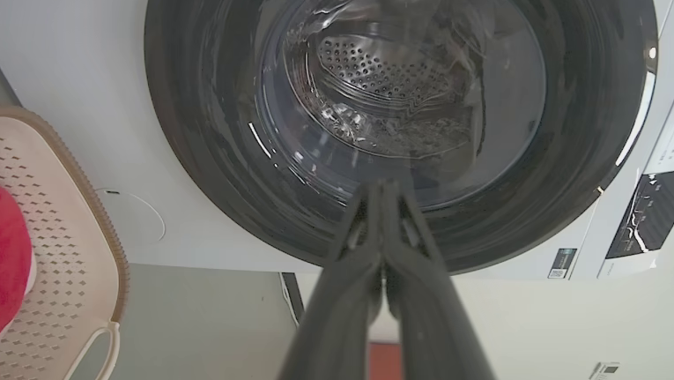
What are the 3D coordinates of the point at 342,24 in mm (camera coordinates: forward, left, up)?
(453, -6, 177)

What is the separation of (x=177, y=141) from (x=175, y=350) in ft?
2.233

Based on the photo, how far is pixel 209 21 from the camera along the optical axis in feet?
1.366

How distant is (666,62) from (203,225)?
62.2 centimetres

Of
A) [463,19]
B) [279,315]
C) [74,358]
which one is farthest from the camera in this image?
[279,315]

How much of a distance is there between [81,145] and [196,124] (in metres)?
0.201

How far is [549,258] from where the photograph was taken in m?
0.625

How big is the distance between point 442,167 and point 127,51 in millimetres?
383

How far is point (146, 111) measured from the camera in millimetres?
528

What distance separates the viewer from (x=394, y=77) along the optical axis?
0.490m

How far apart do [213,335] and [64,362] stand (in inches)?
27.67

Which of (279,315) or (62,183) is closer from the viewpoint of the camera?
(62,183)

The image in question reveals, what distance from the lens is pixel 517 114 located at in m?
0.456

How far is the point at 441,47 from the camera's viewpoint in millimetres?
453

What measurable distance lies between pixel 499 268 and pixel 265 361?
120.7 centimetres

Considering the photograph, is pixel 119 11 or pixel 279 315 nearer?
pixel 119 11

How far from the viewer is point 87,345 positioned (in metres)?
0.541

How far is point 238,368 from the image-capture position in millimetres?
1368

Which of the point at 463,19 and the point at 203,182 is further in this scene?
the point at 203,182

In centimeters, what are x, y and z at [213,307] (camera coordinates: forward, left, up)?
(120.3, 32.0, -30.7)

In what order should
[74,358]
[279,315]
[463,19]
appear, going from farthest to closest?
[279,315] > [74,358] > [463,19]

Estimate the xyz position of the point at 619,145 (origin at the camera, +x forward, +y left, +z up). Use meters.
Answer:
(0.433, -0.307, 0.047)

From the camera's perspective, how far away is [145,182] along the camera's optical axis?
611mm
